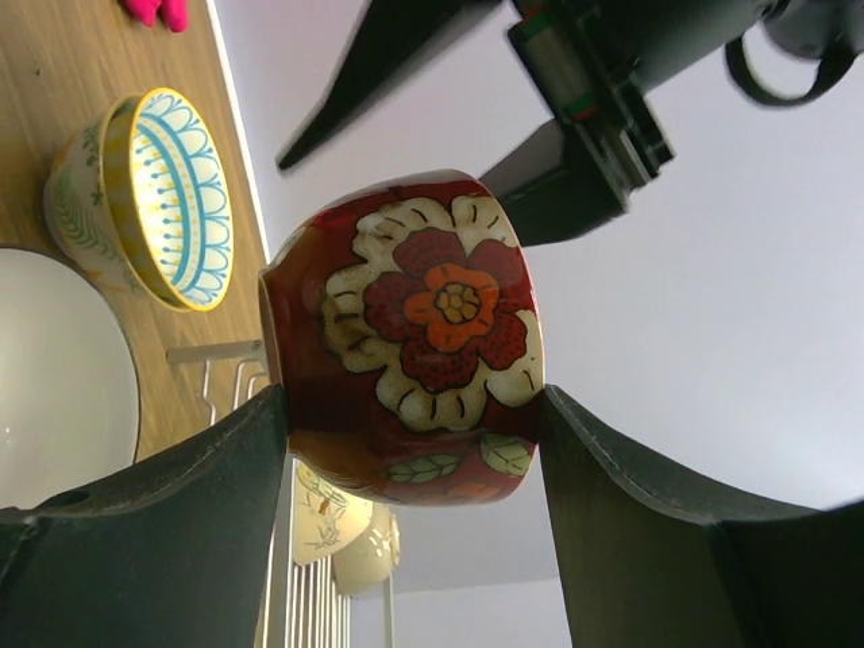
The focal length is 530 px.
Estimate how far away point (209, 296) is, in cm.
32.2
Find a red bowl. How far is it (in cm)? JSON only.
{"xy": [402, 340], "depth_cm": 13.5}
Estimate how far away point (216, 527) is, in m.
0.098
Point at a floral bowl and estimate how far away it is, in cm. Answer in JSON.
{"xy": [166, 188], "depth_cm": 33.5}
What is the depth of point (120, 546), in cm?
7.0
